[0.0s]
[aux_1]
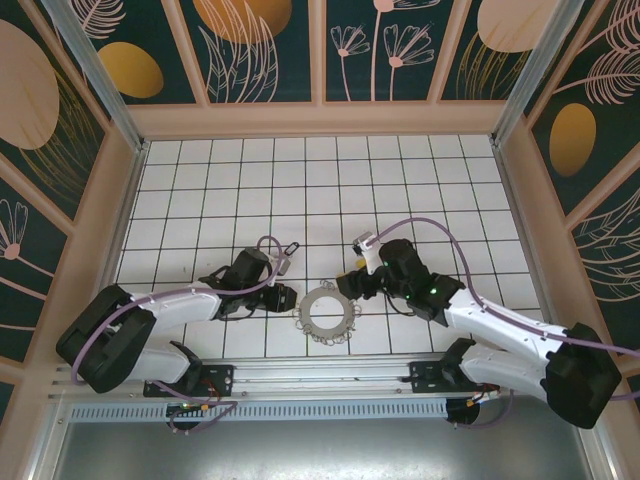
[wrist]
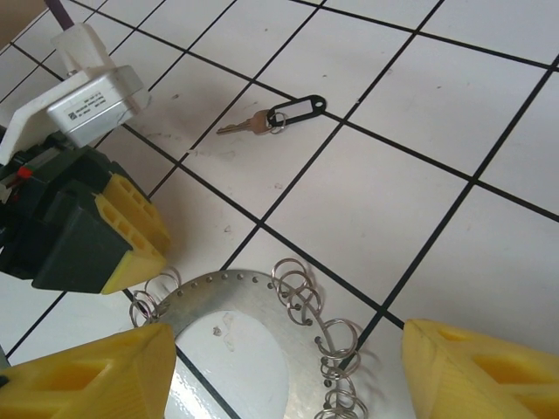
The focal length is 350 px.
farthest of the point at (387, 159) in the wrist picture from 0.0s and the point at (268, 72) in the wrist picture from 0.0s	The point at (268, 72) in the wrist picture from 0.0s
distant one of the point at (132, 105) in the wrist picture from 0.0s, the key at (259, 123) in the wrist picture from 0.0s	The key at (259, 123) in the wrist picture from 0.0s
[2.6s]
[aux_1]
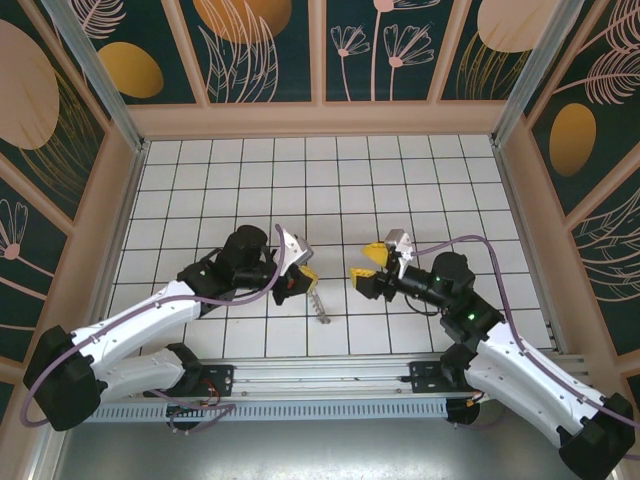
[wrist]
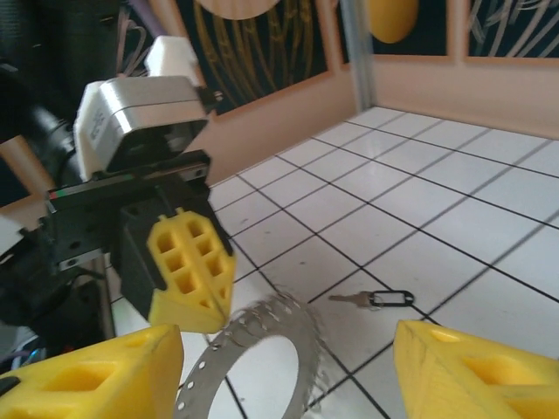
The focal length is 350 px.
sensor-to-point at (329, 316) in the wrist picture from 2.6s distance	38.1 cm
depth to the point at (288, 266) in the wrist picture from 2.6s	46.5 cm
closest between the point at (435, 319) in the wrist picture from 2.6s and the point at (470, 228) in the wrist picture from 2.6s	The point at (435, 319) in the wrist picture from 2.6s
